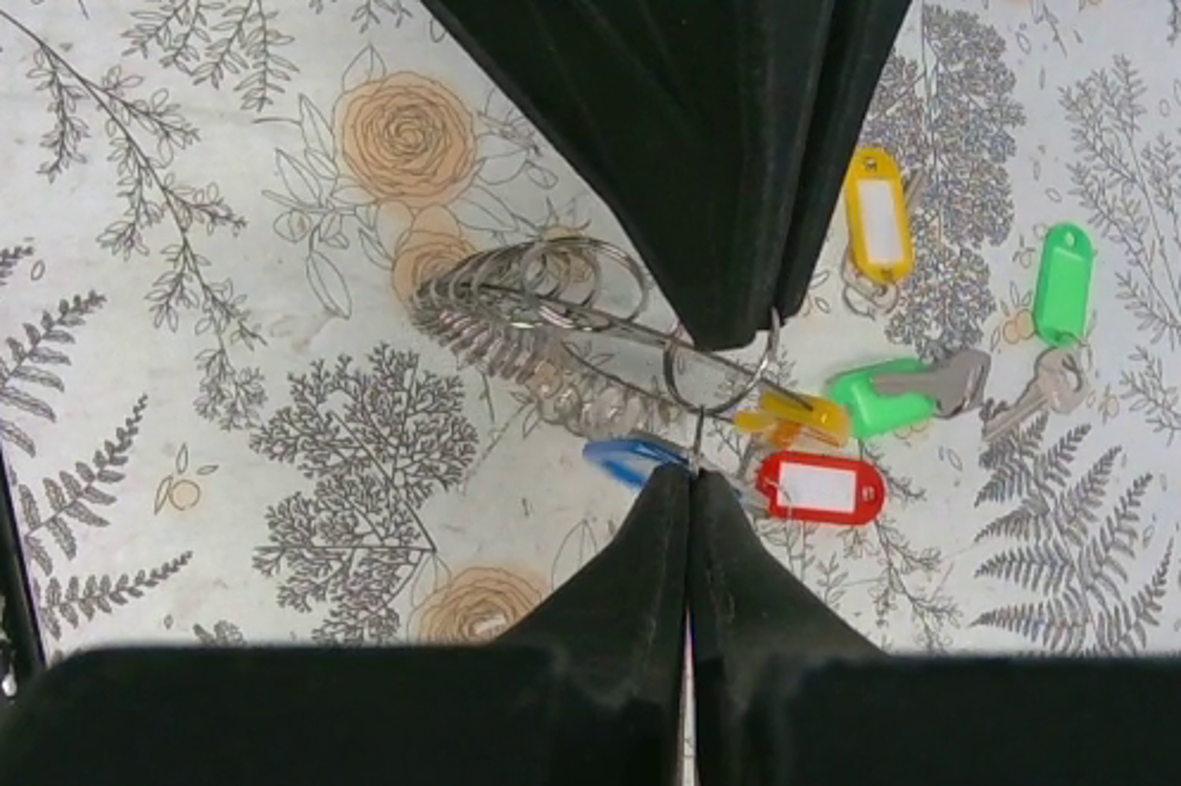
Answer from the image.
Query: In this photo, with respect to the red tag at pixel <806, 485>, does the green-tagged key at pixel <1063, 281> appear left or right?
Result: Right
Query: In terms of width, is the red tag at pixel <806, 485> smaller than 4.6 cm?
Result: Yes
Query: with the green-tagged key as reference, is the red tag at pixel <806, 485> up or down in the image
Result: Down
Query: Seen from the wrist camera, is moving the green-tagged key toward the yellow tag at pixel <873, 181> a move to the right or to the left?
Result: Left
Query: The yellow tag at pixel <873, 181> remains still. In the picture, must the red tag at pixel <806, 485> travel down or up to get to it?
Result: Up
